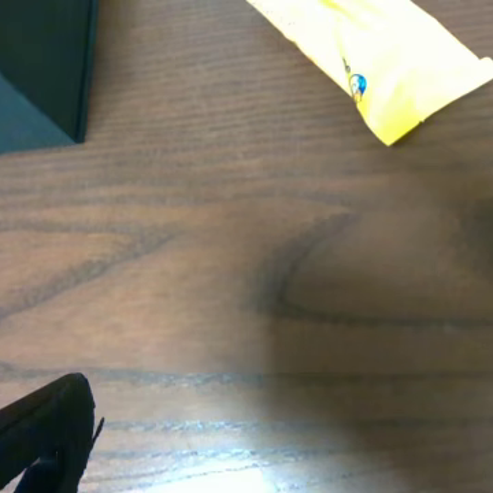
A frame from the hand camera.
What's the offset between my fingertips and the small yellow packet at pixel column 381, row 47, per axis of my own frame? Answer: right: 3.3 centimetres; up: 6.9 centimetres; forward: 13.5 centimetres
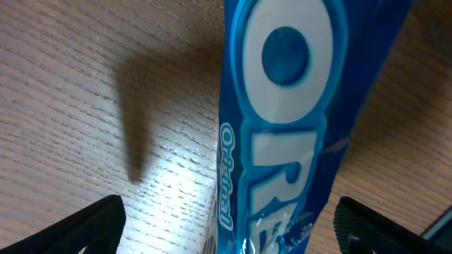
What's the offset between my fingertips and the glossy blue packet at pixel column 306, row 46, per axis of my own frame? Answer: right: 1.7 centimetres; up: 6.6 centimetres; back: 2.1 centimetres
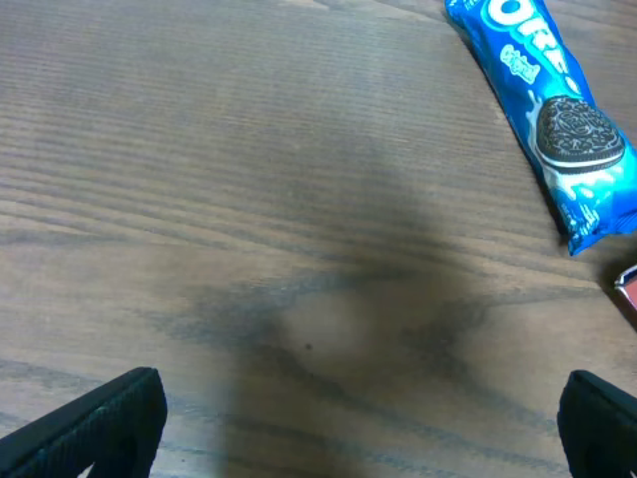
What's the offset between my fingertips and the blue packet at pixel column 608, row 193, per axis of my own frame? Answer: right: 11.6 centimetres; up: 0.4 centimetres; forward: 11.6 centimetres
